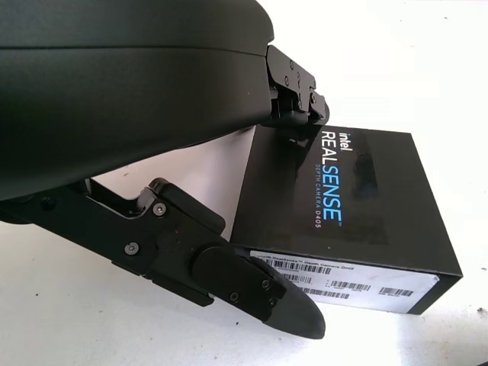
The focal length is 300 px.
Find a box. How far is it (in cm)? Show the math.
Position in the image: (338, 210)
Edges: (239, 201), (445, 228)
Size in pixels = sqrt((445 - 239)^2 + (228 - 201)^2) = 208 px
True size ≈ 7.2 cm
Depth = focal length * true size / size in pixels = 300 * 7.2 / 208 = 10.4 cm
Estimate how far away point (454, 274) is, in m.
0.09
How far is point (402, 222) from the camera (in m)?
0.10
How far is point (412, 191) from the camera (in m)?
0.11
